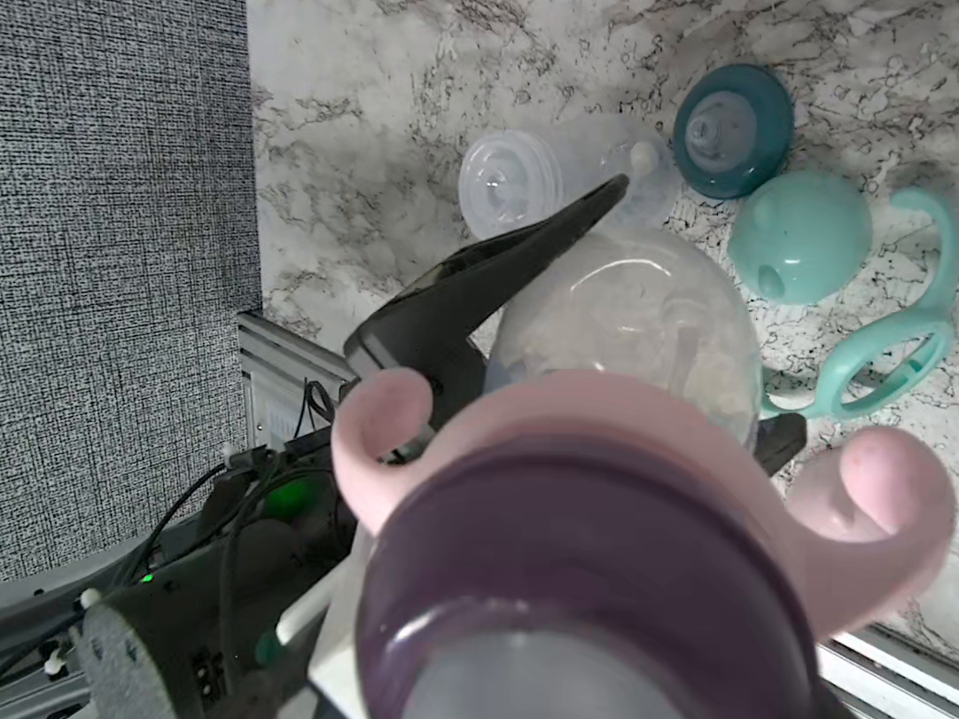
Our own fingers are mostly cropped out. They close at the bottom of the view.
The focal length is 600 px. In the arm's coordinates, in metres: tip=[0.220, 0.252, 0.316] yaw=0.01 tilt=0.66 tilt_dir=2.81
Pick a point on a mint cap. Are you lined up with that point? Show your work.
Mint cap: pixel (799, 237)
Spot straight below the gripper: (532, 714)
Error right in the image ≈ -0.027 m (as if seen from straight overhead; perspective puts the point's pixel right of the landing spot)
Error up in the image ≈ 0.061 m
Image right, in the arm's axes = (cos(yaw), sin(yaw)) = (cos(0.01), sin(0.01)) = (1.000, 0.010)
Image up, in the arm's axes = (-sin(yaw), cos(yaw)) = (-0.010, 1.000)
Move = error right × image right + error up × image up = -0.027 × (1.000, 0.010) + 0.061 × (-0.010, 1.000) = (-0.028, 0.061) m
Goal = tip + move = (0.220, 0.252) + (-0.028, 0.061) = (0.192, 0.313) m
Length of the move = √((-0.028)² + 0.061²) = 0.067 m
Lined up (within 0.02 m)? 0.067 ≥ 0.02, so no
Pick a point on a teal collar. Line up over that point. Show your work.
Teal collar: pixel (733, 131)
Spot straight below the gripper: (532, 714)
Error right in the image ≈ -0.071 m (as if seen from straight overhead; perspective puts the point's pixel right of the landing spot)
Error up in the image ≈ 0.112 m
Image right, in the arm's axes = (cos(yaw), sin(yaw)) = (cos(0.01), sin(0.01)) = (1.000, 0.010)
Image up, in the arm's axes = (-sin(yaw), cos(yaw)) = (-0.010, 1.000)
Move = error right × image right + error up × image up = -0.071 × (1.000, 0.010) + 0.112 × (-0.010, 1.000) = (-0.072, 0.111) m
Goal = tip + move = (0.220, 0.252) + (-0.072, 0.111) = (0.148, 0.363) m
Length of the move = √((-0.072)² + 0.111²) = 0.132 m
Lined up before the move (within 0.02 m)? 0.132 ≥ 0.02, so no
